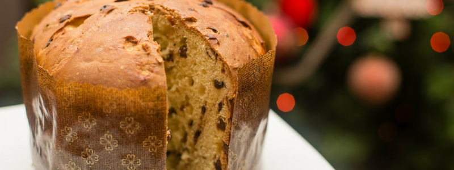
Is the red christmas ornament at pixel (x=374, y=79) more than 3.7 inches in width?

no

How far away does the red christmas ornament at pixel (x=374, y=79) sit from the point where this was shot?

It's 26.5 inches away.

